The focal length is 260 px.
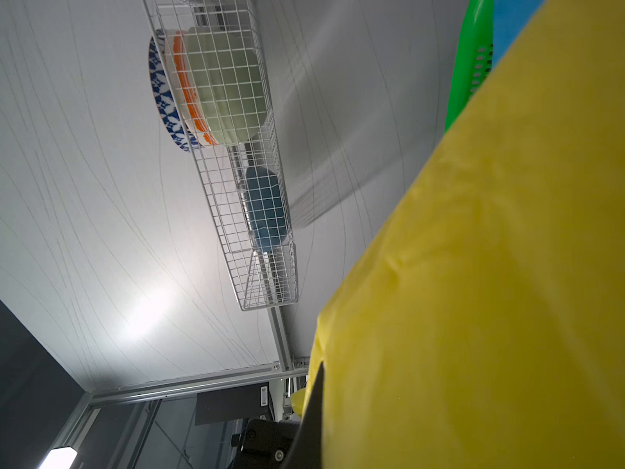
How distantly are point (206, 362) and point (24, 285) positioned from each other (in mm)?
398

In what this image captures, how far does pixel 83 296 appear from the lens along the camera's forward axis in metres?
0.57

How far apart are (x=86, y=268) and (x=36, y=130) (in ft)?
0.81

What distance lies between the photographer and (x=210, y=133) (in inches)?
10.62

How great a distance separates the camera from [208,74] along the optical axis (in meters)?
0.24

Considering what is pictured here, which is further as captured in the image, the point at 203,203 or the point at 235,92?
the point at 203,203

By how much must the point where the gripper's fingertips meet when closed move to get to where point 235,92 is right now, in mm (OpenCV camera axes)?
(-85, -181, 167)

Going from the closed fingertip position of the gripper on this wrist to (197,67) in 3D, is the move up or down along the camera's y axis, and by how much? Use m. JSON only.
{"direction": "up", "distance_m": 0.190}

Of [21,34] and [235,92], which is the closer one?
[235,92]

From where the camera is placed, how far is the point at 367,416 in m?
0.07

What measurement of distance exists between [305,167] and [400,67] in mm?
211

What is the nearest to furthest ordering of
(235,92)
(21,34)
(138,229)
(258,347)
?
(235,92)
(21,34)
(138,229)
(258,347)

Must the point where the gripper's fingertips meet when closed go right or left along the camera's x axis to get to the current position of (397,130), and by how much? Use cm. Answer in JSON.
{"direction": "right", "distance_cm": 14.0}

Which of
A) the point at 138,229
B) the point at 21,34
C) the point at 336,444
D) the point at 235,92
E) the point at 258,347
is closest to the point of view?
the point at 336,444

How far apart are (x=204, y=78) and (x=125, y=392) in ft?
2.69

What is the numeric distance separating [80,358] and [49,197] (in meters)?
0.40

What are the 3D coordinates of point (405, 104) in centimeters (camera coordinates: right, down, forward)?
(15.7, -20.2, 42.9)

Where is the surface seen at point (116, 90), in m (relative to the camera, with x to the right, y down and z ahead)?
(-0.280, -0.193, 0.389)

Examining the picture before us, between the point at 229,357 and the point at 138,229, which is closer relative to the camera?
the point at 138,229

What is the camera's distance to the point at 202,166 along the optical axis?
445 millimetres

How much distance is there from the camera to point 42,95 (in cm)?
38.5

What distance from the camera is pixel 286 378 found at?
79.9cm

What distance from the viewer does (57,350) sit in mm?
636

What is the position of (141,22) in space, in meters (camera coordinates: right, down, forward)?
(-0.223, -0.259, 0.351)

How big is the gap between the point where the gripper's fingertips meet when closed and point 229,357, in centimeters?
70.6

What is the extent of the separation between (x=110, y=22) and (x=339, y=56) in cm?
30.4

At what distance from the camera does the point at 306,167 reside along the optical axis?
18.72 inches
